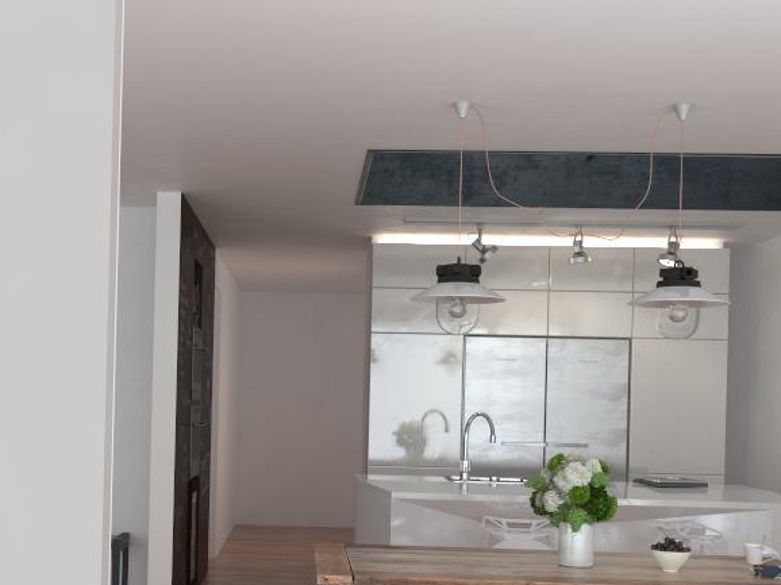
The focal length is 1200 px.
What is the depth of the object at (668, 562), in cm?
449.2
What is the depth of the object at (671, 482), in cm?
690.0
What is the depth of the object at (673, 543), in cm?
449.2
